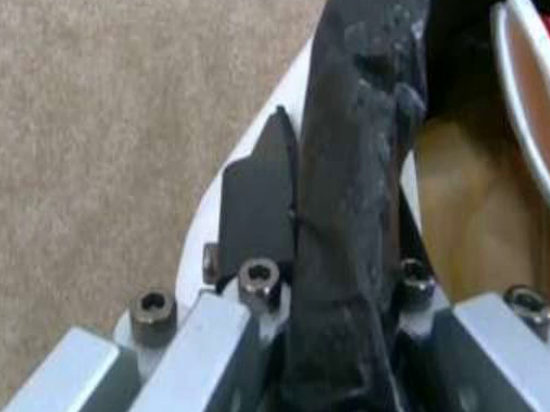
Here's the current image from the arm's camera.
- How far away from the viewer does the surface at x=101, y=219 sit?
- 483 mm
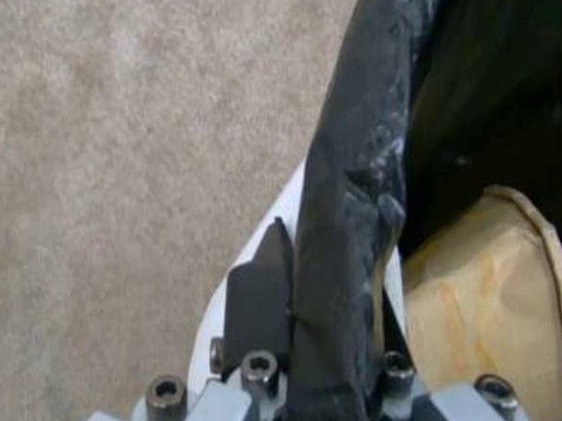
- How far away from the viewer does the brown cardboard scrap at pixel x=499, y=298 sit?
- 193 mm
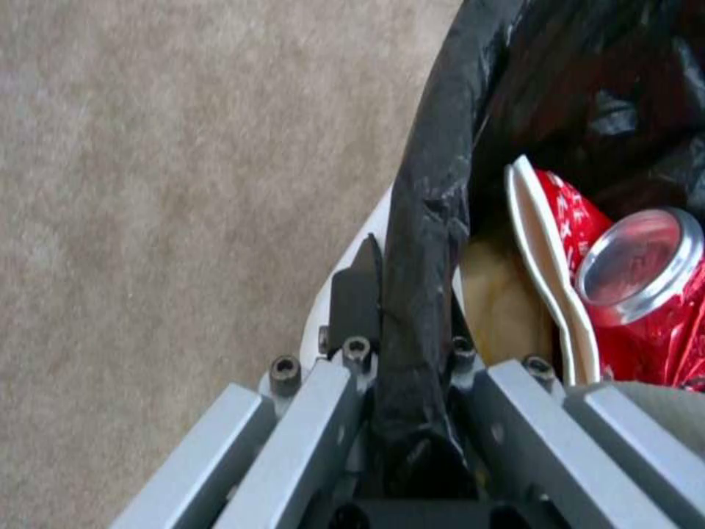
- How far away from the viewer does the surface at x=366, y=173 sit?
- 471 mm
